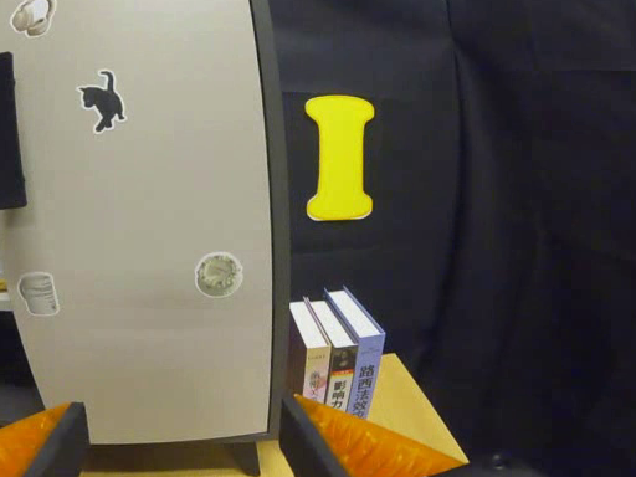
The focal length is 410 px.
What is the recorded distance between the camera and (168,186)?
314 mm

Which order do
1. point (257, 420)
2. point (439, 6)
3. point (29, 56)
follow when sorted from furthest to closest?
point (439, 6) > point (257, 420) > point (29, 56)

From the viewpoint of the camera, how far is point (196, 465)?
0.47m

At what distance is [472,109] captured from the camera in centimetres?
89.7

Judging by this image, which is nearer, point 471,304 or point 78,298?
point 78,298

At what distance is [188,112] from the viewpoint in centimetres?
30.4

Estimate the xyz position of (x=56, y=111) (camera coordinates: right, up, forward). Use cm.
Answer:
(-20.7, 12.3, 25.9)

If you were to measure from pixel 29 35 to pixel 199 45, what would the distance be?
0.15 m

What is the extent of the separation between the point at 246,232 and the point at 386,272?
66.3 centimetres

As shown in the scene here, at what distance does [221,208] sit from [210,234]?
2.8 centimetres

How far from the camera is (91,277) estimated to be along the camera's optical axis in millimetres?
310

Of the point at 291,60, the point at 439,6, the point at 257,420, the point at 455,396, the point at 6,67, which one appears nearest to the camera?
the point at 6,67

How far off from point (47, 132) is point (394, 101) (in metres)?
0.76

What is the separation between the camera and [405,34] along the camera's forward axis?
82.7 cm

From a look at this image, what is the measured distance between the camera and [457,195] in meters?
0.99

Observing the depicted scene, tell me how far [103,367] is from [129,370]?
0.090 feet

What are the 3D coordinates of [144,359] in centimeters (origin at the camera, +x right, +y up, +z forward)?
(-16.4, -14.0, 35.1)

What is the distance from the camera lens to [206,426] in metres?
0.40

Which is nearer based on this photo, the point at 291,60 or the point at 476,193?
the point at 291,60

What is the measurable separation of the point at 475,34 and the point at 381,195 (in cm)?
52.9

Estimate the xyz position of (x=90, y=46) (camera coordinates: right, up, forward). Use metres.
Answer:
(-0.175, 0.187, 0.255)

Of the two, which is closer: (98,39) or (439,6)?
(98,39)

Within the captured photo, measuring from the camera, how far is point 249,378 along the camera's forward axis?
40.1 cm
